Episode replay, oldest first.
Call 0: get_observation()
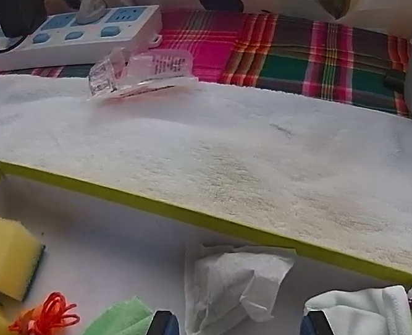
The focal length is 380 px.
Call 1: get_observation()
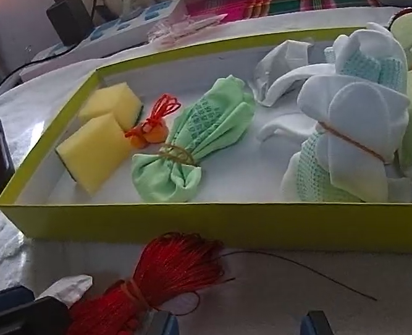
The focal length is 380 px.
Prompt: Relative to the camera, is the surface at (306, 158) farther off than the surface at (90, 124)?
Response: nope

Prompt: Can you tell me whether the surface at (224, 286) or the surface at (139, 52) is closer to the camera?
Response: surface at (224, 286)

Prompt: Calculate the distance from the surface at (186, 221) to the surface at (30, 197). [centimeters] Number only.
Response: 13.1

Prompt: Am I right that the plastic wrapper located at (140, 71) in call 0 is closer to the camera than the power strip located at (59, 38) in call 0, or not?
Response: yep

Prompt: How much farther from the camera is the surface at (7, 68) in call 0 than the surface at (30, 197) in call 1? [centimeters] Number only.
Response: 12.2

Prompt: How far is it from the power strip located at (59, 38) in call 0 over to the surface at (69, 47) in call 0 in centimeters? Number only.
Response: 2.6

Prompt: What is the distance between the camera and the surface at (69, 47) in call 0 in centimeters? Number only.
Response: 33.3

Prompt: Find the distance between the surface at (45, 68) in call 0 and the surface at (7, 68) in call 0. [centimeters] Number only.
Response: 4.9

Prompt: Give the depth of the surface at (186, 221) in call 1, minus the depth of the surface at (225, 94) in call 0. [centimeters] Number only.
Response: -11.8

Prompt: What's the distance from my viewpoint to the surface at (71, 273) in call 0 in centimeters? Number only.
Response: 18.2

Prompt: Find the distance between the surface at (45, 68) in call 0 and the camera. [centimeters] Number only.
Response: 35.2

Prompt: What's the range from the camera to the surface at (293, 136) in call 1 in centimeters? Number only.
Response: 19.6

